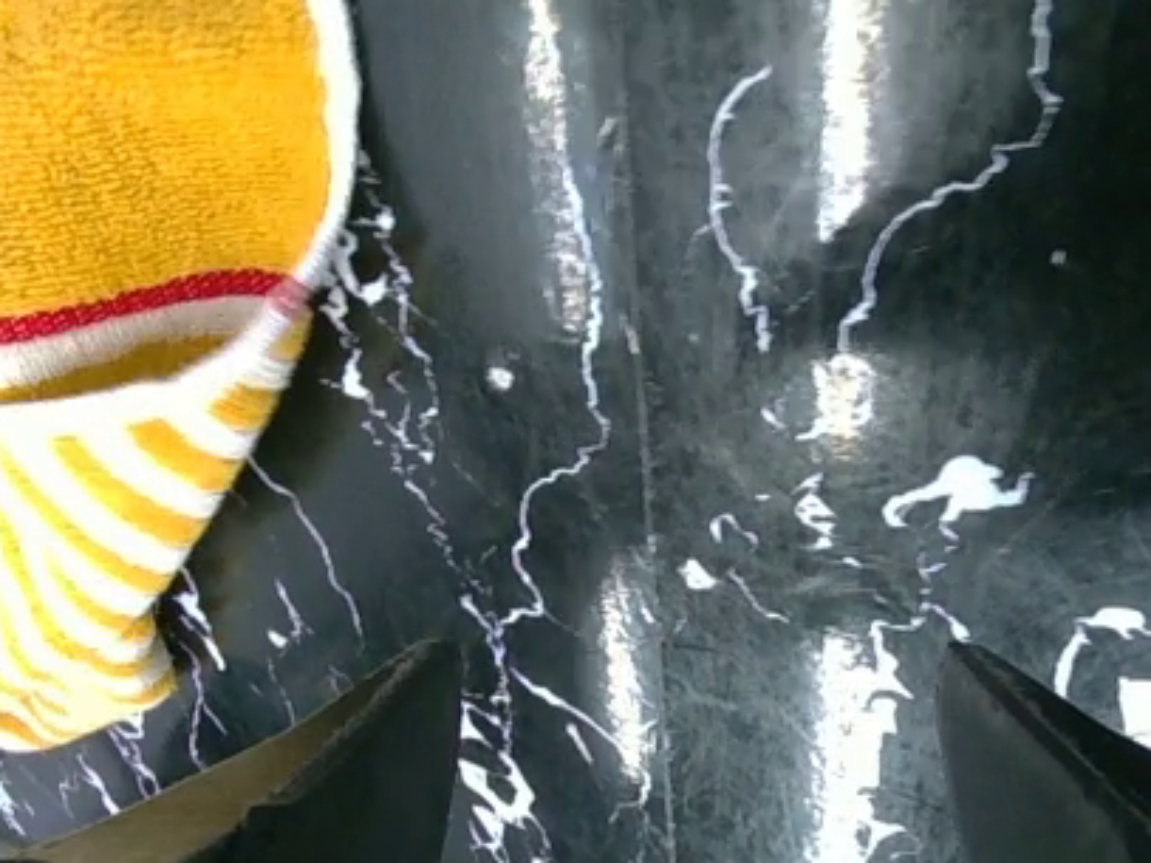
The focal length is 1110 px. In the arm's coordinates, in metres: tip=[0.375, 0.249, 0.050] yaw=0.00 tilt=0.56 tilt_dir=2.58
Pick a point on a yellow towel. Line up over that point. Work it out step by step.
Yellow towel: pixel (80, 86)
Spot straight below the gripper: (814, 522)
Error right in the image ~ -0.117 m
Error up in the image ~ 0.062 m
Image right, in the arm's axes = (cos(yaw), sin(yaw)) = (cos(0.00), sin(0.00)) = (1.000, 0.000)
Image up, in the arm's axes = (-sin(yaw), cos(yaw)) = (0.000, 1.000)
Move = error right * image right + error up * image up = -0.117 * (1.000, 0.000) + 0.062 * (0.000, 1.000) = (-0.117, 0.062) m
New position = tip + move = (0.375, 0.249) + (-0.117, 0.062) = (0.258, 0.311) m
Distance to move = sqrt((-0.117)**2 + 0.062**2) = 0.132 m
Lined up to begin with (within 0.02 m)? 0.132 >= 0.02, so no
